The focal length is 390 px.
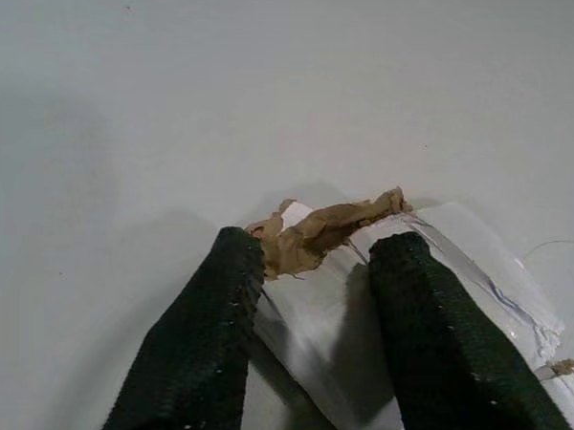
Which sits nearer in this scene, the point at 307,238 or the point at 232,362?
the point at 232,362

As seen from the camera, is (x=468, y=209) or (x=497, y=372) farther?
(x=468, y=209)

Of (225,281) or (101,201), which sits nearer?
(225,281)

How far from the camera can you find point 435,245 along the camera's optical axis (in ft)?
0.39

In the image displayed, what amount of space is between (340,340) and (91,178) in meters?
0.09

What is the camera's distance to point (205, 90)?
0.14 meters

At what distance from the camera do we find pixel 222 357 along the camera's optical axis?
60 millimetres

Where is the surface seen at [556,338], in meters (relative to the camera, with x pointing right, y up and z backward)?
(0.076, -0.035, -0.110)

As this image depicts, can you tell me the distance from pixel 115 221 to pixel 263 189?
0.04m

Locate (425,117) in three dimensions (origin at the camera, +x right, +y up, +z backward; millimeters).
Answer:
(54, 39, -153)

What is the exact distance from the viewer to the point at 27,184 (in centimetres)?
11.4

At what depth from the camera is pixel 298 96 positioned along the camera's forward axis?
0.493ft

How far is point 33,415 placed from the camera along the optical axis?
0.09m

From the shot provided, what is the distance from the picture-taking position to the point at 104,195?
11.4 cm

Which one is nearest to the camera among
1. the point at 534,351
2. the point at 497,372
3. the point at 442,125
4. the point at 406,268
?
the point at 497,372

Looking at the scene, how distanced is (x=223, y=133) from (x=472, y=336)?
100 millimetres

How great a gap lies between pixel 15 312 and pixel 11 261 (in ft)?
0.05

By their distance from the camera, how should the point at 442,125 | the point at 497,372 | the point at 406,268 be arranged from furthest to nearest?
the point at 442,125
the point at 406,268
the point at 497,372

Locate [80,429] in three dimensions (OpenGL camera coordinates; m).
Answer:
(-0.047, -0.049, -0.087)

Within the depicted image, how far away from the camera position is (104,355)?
9.5 cm

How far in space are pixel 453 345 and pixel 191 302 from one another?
45 millimetres

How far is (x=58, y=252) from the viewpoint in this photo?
10.5cm

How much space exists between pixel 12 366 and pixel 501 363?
104 millimetres
